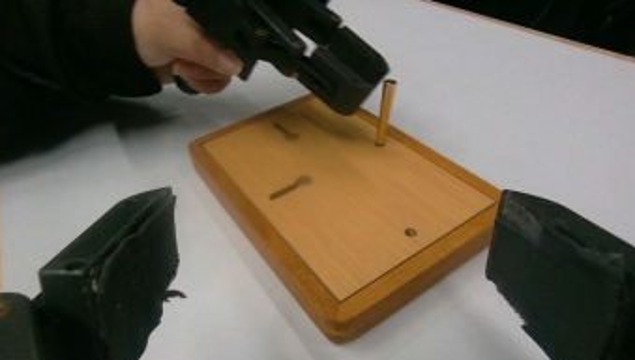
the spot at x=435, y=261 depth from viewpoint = 0.19 m
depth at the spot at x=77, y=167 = 0.30 m
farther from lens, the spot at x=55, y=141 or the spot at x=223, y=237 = the spot at x=55, y=141
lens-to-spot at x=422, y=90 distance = 0.36 m
